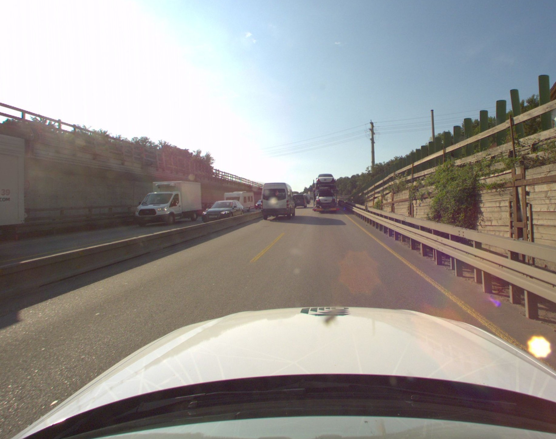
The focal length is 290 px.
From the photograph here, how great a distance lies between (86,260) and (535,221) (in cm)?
899

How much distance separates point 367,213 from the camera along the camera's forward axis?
1633 centimetres

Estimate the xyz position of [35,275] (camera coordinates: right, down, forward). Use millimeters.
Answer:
(-4210, 942, 6034)

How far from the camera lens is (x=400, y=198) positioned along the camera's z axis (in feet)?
40.9

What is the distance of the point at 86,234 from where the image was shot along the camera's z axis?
50.9ft

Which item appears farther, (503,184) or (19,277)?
(19,277)

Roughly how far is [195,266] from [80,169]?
18003 millimetres

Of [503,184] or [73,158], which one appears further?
[73,158]

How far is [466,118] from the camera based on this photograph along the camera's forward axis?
731 cm

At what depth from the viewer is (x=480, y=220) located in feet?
20.5

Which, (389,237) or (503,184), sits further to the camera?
(389,237)

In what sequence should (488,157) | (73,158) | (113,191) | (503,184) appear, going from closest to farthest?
(503,184) → (488,157) → (73,158) → (113,191)

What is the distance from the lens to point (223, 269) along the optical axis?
6.86 m

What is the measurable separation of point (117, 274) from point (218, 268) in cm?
205

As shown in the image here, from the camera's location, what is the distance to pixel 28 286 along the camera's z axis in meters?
5.83

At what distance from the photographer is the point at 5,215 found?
31.3 feet

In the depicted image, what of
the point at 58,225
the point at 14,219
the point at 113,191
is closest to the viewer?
the point at 14,219

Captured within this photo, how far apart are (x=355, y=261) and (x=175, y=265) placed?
423cm

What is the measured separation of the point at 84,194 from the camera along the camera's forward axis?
2224cm

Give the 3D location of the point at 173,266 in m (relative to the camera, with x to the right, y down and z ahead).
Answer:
(-2.34, 1.06, 7.44)

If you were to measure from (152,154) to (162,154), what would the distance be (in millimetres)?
1588

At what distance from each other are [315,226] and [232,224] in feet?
15.2

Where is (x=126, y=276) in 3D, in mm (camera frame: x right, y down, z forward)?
(-2980, 1108, 6625)
